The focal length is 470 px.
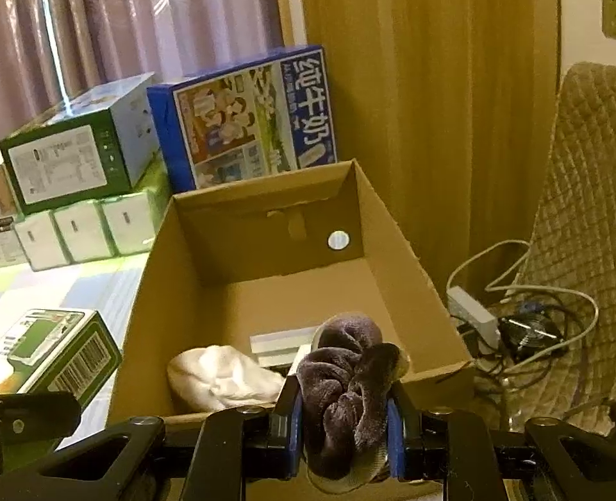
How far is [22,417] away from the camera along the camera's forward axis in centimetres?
13.8

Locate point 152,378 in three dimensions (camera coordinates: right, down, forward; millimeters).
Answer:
(-120, 97, 348)

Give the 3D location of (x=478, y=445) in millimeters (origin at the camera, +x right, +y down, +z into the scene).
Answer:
(30, 34, 76)

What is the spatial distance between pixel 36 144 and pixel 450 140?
29.06 inches

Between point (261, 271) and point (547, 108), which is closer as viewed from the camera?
point (261, 271)

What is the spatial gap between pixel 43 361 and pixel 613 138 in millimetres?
790

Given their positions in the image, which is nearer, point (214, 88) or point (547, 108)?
point (214, 88)

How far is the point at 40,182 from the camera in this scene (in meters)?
0.643

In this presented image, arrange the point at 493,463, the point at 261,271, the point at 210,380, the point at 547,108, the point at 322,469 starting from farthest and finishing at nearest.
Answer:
the point at 547,108 > the point at 261,271 > the point at 210,380 > the point at 322,469 > the point at 493,463

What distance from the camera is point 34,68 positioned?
1451 mm

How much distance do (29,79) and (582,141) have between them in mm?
1713

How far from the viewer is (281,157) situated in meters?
0.769

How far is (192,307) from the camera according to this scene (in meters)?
0.524

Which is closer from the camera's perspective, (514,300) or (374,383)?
(374,383)

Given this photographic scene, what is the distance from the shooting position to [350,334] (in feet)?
0.486

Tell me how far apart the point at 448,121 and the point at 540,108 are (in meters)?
0.210

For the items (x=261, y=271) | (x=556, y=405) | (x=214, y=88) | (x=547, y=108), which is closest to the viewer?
(x=261, y=271)

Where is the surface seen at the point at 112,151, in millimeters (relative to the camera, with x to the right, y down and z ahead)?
(-276, -140, 631)

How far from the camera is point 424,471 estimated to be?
88mm

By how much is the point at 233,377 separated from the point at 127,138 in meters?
0.432

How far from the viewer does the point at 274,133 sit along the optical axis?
2.444ft

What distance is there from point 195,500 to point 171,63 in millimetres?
1654

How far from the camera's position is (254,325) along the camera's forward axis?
522 millimetres
